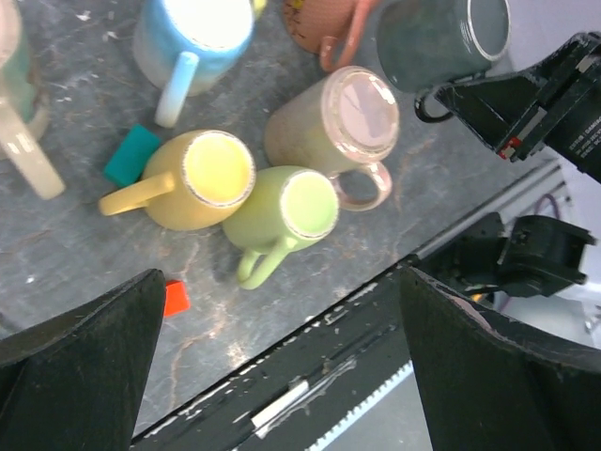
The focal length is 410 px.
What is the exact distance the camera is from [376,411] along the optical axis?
0.479m

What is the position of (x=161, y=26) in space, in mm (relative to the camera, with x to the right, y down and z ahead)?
(-104, -148, 297)

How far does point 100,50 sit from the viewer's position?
1.137 ft

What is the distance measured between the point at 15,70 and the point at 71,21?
158mm

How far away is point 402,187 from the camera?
1.717 ft

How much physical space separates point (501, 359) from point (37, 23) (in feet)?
1.317

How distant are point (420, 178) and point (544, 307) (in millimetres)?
332

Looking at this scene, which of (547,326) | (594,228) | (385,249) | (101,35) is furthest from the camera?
(594,228)

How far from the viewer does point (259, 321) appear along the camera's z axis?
411 millimetres

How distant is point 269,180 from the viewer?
334 mm

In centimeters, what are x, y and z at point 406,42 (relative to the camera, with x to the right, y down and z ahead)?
(9.5, -16.5, 36.8)

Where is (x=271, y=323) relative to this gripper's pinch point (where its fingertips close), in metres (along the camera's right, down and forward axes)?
(-0.022, 0.082, 0.269)

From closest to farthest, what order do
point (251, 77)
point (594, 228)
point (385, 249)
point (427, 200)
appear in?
point (251, 77) < point (385, 249) < point (427, 200) < point (594, 228)

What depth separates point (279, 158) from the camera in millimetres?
410

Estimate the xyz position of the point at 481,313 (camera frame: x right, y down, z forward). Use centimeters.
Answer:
(4.5, 2.2, 10.3)

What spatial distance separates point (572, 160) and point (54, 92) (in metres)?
0.418

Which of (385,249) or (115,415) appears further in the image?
(385,249)

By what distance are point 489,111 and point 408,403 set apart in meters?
0.354

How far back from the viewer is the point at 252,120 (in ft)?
1.377

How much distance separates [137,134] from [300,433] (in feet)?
1.105

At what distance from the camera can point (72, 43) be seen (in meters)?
0.336

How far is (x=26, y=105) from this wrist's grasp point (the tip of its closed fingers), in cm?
22.0

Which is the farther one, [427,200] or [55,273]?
[427,200]

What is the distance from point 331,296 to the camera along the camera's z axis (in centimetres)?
45.8

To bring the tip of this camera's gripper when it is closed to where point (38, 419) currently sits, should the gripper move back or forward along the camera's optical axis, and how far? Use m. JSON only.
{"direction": "back", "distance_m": 0.077}

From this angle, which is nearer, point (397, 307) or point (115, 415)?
point (115, 415)

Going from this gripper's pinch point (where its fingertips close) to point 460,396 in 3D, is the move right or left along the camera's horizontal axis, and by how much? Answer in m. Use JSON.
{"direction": "right", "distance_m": 0.046}
